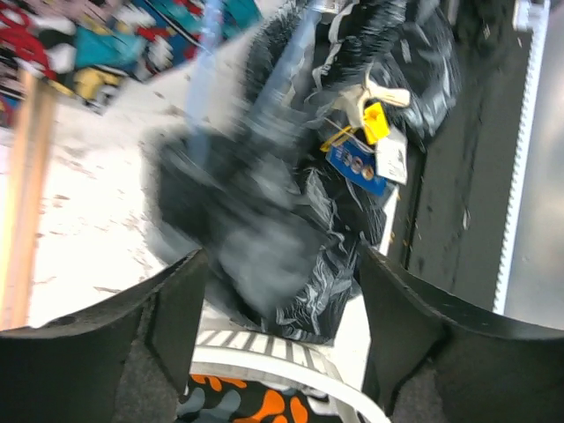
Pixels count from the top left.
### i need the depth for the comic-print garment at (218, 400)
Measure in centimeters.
37.1 cm

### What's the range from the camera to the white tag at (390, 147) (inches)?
17.2 in

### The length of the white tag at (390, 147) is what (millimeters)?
66 mm

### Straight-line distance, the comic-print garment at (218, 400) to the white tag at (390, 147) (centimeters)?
35.9 cm

